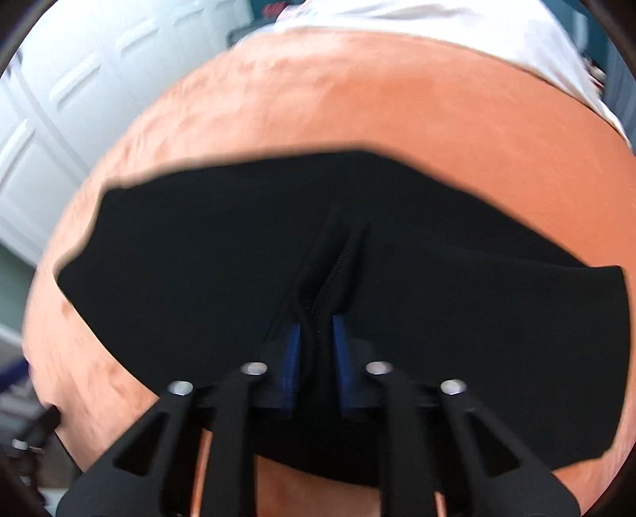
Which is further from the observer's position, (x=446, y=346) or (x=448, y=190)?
(x=448, y=190)

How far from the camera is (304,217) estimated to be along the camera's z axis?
0.168 metres

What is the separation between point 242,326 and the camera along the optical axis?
0.459 ft

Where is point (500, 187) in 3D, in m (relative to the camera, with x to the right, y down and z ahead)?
(0.178, -0.070, 0.183)

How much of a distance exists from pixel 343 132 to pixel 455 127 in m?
0.141

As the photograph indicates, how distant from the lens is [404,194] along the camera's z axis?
16.7 centimetres

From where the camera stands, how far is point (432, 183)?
0.170m

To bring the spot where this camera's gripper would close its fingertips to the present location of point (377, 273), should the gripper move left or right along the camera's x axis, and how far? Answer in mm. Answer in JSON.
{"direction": "right", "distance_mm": 34}

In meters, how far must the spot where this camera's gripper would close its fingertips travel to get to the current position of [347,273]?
0.036

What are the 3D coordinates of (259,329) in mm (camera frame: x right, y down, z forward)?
(-35, 42, 138)

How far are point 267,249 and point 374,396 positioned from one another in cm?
11.9

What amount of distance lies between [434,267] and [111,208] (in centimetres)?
33.2

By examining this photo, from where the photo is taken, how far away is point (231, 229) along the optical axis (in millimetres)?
171

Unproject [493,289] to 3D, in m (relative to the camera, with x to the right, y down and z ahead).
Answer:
(0.114, 0.020, 0.129)

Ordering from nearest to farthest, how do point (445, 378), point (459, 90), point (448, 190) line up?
1. point (445, 378)
2. point (448, 190)
3. point (459, 90)

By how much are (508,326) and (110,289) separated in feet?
1.016

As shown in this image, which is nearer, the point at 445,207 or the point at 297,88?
the point at 445,207

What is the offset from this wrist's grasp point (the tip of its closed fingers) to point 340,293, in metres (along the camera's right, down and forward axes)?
(0.012, -0.016, 0.010)

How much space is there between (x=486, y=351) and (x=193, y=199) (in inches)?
9.76

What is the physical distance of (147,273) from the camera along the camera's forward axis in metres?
0.163

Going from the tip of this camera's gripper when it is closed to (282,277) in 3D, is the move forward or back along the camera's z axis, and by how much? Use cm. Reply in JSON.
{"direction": "forward", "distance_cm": 2.1}

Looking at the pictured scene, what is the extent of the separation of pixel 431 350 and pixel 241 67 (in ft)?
2.053

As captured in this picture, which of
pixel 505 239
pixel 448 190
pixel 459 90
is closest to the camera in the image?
pixel 505 239

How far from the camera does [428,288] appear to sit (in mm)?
136

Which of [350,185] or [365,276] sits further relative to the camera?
[350,185]

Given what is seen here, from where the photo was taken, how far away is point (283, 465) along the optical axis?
0.107m

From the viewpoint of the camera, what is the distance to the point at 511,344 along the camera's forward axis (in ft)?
0.366
